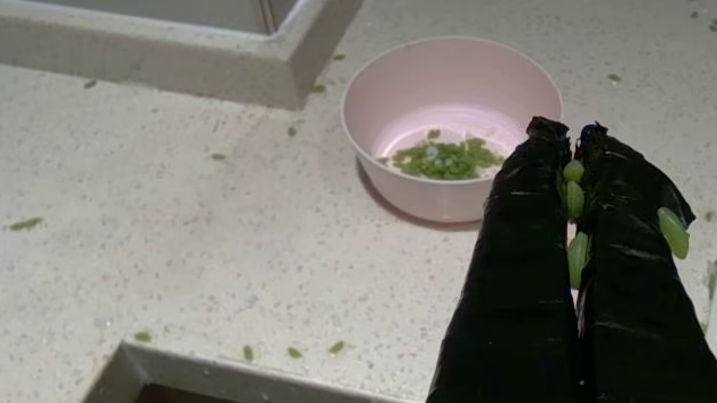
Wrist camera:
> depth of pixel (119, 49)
47.6 cm
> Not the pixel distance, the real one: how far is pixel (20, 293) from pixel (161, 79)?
15.5 cm
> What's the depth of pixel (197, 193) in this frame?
42.8 cm
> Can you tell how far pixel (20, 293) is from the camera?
39.4 cm
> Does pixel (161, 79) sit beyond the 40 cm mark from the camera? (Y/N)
Y
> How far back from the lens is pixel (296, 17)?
46.4 cm
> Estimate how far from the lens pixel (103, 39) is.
47.5 cm
